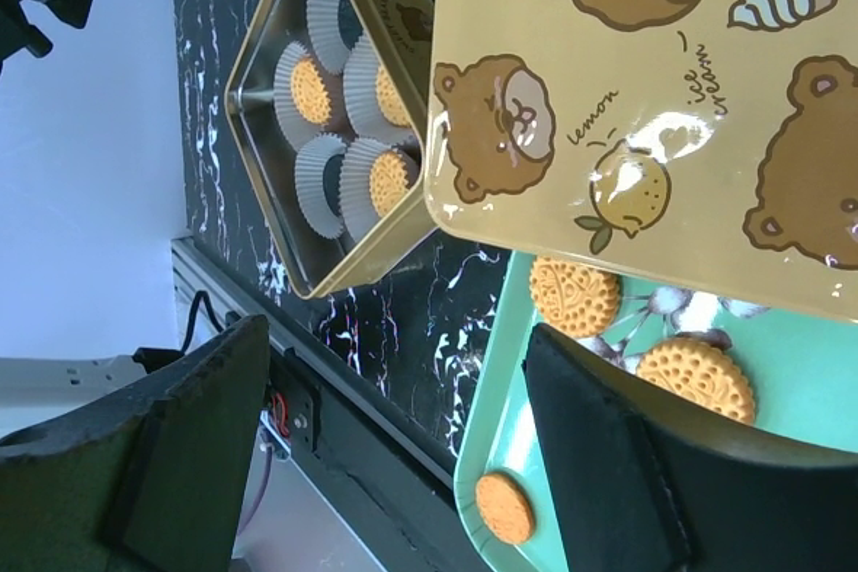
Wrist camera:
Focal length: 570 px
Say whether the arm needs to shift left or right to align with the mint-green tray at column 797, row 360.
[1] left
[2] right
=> 2
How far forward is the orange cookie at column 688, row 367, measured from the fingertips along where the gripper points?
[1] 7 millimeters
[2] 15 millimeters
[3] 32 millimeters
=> 3
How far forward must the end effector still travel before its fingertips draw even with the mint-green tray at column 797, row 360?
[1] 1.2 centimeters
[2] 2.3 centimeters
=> 2
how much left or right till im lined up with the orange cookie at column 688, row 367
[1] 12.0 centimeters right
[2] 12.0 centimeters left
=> 1
